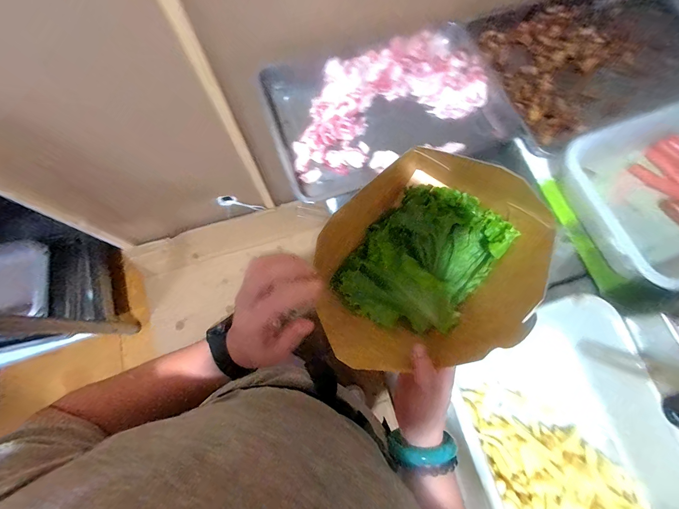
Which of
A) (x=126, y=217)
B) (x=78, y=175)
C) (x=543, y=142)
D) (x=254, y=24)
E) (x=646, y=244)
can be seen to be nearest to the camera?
(x=646, y=244)

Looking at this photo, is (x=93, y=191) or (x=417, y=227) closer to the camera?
(x=417, y=227)

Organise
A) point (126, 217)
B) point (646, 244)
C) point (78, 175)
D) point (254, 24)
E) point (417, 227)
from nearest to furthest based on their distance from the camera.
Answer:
1. point (417, 227)
2. point (646, 244)
3. point (254, 24)
4. point (78, 175)
5. point (126, 217)

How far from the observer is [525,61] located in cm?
70.6

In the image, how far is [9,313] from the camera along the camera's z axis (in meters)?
1.124

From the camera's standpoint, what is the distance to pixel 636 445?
0.496 metres

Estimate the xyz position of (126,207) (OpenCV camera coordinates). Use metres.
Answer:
(-0.819, -0.180, 1.190)

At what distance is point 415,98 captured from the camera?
0.702 meters

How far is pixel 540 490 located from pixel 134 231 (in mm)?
1450

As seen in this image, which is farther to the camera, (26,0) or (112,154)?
(112,154)

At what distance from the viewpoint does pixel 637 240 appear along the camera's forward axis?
552 mm

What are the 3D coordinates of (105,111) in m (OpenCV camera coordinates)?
(-0.717, -0.438, 0.947)

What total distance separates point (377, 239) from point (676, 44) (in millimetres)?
947

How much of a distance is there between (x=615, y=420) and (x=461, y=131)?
2.001ft

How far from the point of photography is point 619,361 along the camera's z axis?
0.489 meters

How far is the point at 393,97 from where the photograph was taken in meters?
0.701

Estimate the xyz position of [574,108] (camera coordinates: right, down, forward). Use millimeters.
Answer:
(519, -322, 682)

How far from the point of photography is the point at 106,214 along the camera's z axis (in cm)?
115.9

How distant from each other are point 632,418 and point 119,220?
1.550 metres

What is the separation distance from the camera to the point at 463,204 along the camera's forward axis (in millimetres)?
331

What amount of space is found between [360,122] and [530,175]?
37.5 centimetres

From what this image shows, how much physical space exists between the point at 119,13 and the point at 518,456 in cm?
133.6

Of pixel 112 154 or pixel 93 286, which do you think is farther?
pixel 93 286
